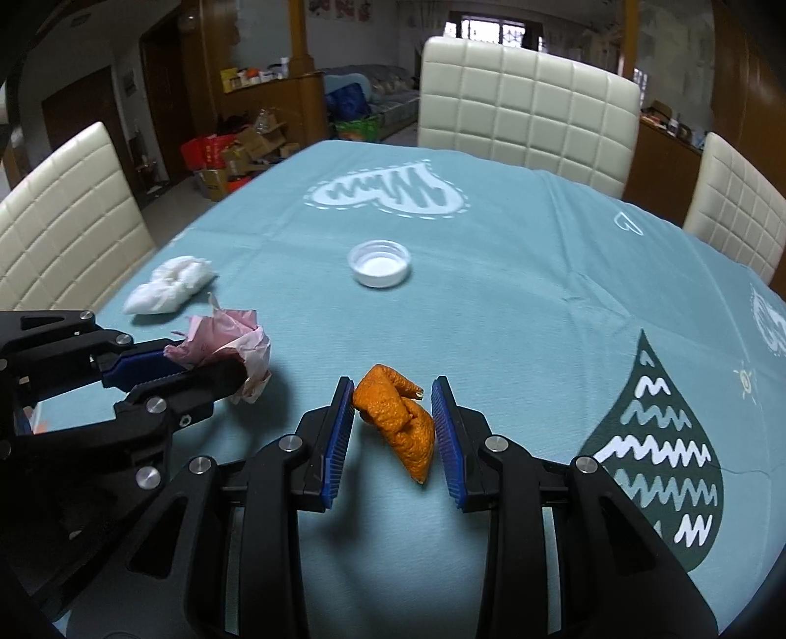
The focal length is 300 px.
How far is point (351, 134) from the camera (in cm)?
210.3
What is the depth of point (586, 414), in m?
0.13
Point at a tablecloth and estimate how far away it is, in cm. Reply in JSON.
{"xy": [541, 275], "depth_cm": 20.5}
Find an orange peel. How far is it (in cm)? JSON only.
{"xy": [398, 418], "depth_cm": 9.4}
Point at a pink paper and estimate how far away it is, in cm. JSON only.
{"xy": [231, 339], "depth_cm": 10.7}
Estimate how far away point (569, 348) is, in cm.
16.2
